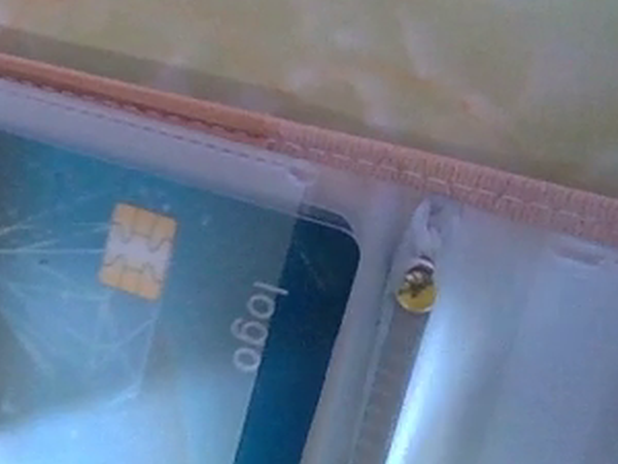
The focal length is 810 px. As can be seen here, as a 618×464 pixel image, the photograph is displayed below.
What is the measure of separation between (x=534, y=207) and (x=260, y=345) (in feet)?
0.12

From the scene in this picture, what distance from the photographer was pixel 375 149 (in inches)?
3.93

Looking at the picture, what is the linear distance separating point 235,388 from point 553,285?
0.04m

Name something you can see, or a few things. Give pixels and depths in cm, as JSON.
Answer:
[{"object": "tan card holder", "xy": [153, 122], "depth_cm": 9.9}, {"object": "blue credit card", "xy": [132, 308], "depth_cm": 10.3}]

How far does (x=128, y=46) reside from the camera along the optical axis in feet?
0.35

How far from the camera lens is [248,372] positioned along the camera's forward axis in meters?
0.10

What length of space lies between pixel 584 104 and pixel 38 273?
7.2 cm

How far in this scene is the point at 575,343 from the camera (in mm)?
94

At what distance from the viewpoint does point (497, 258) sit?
9.4 cm

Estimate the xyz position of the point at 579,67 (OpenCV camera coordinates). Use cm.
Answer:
(3.1, -1.9, 9.8)

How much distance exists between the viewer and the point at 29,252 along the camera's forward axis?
4.15 inches

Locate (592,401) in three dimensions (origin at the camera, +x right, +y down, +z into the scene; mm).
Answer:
(31, 19, 95)

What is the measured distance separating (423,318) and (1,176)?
0.06 m

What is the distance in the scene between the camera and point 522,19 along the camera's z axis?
9.8 centimetres

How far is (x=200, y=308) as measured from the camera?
10.2cm
